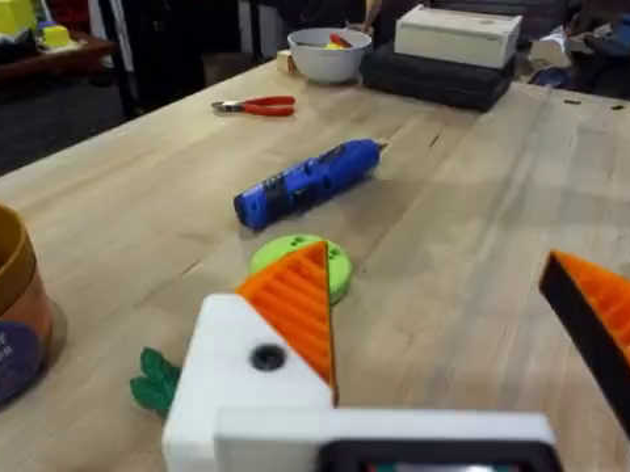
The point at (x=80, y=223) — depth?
50.9 centimeters.
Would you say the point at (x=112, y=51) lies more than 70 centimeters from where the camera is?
Yes.
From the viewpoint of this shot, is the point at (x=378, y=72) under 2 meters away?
Yes.
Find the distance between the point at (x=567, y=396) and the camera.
33.5 centimeters.
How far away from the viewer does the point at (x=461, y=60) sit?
80.7 centimeters.
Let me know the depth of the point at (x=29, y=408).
32.8 centimeters.
